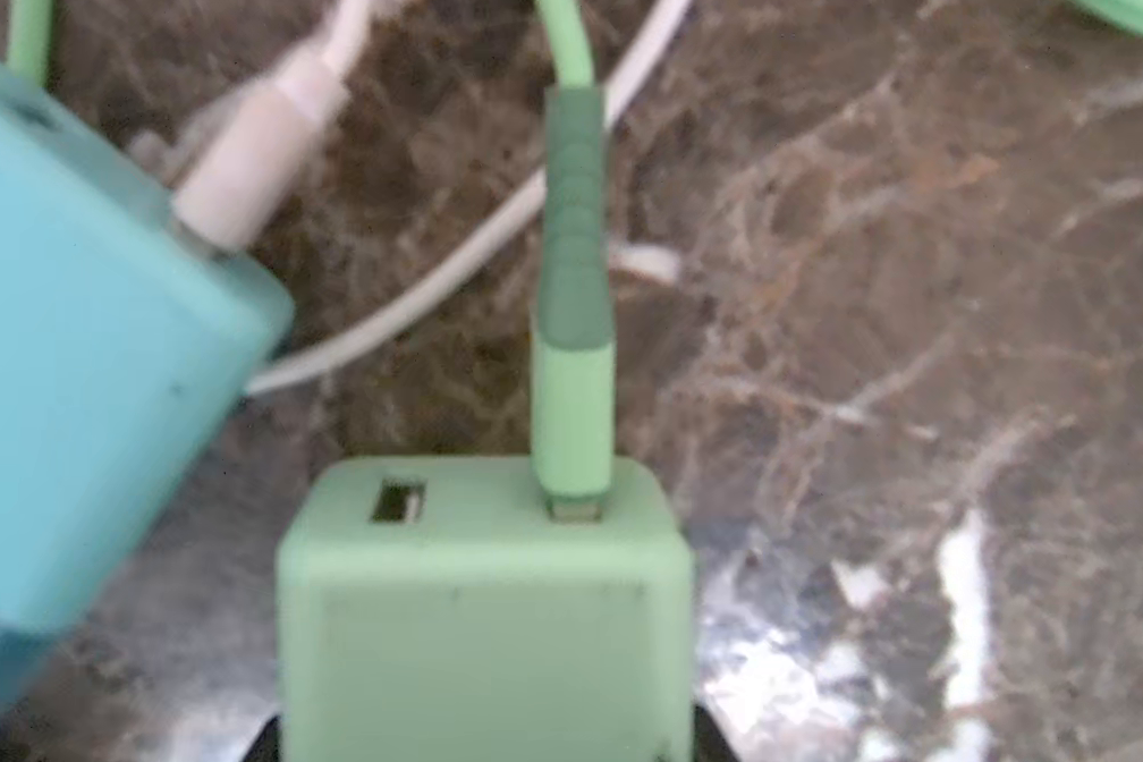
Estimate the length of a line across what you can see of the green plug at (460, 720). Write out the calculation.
Real size ≈ 3.8 cm
Opposite edges: (282, 723), (691, 718)
Size in pixels = √((691 − 282)² + (723 − 718)²) = 409 px
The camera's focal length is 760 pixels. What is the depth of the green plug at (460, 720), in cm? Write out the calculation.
Distance from the camera = focal length × real size ÷ size in pixels = 760 × 3.8 ÷ 409 = 7.1 cm
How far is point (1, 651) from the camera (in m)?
0.066
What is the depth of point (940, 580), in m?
0.098
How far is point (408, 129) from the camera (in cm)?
8.7
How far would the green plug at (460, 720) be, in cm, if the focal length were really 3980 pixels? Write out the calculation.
Distance from the camera = focal length × real size ÷ size in pixels = 3980 × 3.8 ÷ 409 = 37.0 cm
